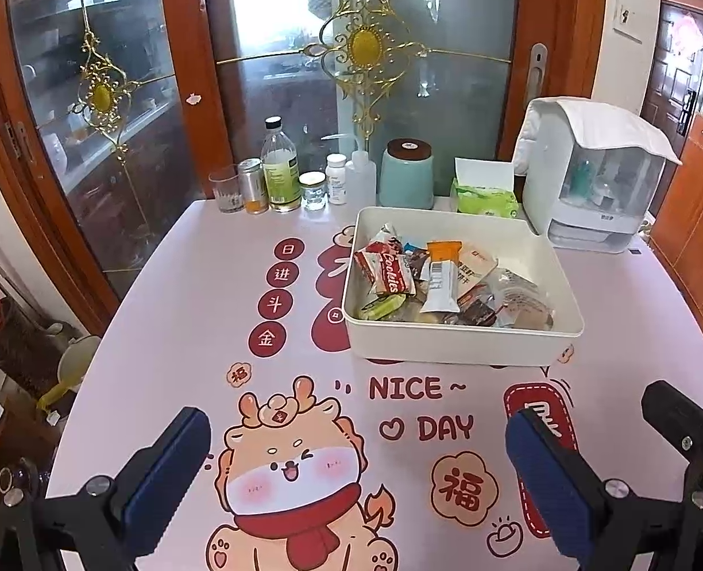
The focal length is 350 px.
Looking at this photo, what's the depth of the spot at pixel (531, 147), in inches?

24.2

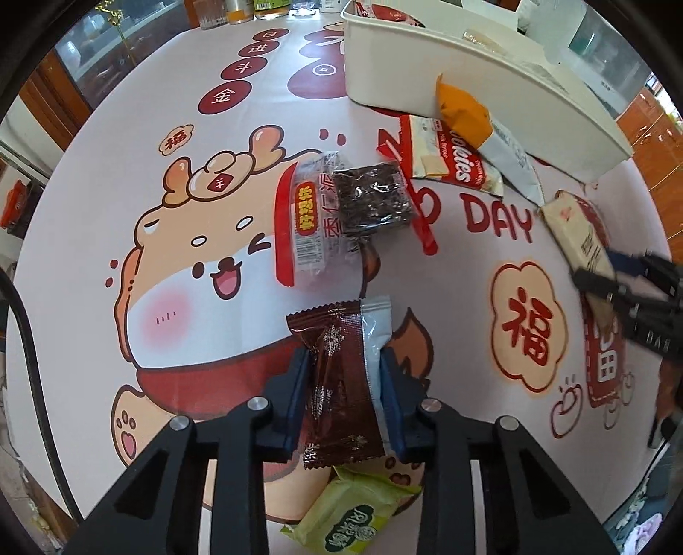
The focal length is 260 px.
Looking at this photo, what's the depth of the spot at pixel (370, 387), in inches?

4.3

